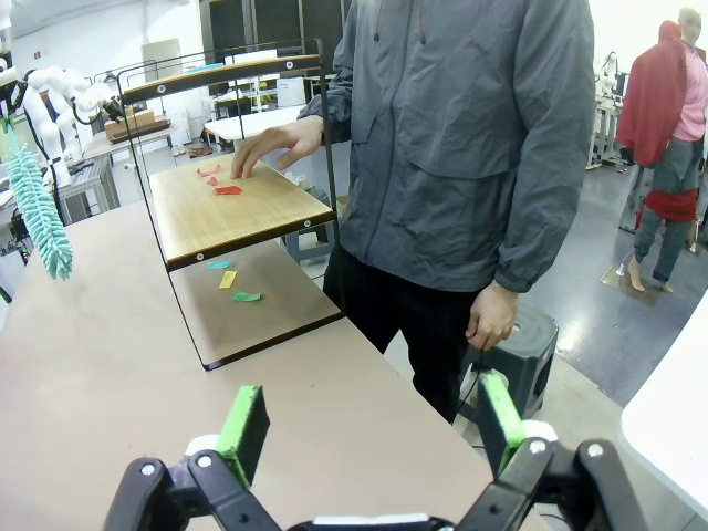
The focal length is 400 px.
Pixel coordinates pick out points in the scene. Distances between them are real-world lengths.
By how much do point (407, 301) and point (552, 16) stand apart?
0.520 metres

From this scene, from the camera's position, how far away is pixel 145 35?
4752 mm

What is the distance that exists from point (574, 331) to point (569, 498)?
1789 millimetres

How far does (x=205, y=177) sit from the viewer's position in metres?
0.631

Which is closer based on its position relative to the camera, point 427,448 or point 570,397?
point 427,448

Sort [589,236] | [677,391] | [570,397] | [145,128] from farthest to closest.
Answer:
[589,236], [145,128], [570,397], [677,391]

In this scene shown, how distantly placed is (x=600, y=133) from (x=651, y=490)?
393.0cm

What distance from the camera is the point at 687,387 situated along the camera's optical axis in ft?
1.219

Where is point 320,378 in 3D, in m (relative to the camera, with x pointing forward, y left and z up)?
(0.464, 0.041, -0.122)

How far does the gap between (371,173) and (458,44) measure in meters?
0.253

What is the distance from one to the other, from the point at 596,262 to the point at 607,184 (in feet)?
5.556

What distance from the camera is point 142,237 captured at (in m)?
0.834

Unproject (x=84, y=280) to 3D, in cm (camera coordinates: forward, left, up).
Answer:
(69.1, 55.6, -0.8)

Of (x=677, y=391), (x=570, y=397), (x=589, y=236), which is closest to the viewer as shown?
(x=677, y=391)

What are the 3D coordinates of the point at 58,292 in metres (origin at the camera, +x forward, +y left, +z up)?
(0.658, 0.607, -0.033)

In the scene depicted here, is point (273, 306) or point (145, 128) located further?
point (145, 128)

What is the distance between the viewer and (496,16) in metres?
0.398

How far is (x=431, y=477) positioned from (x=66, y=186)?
2.411 meters

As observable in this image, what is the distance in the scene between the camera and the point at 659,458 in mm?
302

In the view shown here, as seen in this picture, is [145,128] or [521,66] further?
[145,128]

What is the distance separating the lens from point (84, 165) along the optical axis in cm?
221.5

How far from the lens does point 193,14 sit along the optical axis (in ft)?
16.774

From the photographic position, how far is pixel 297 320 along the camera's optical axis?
561 mm
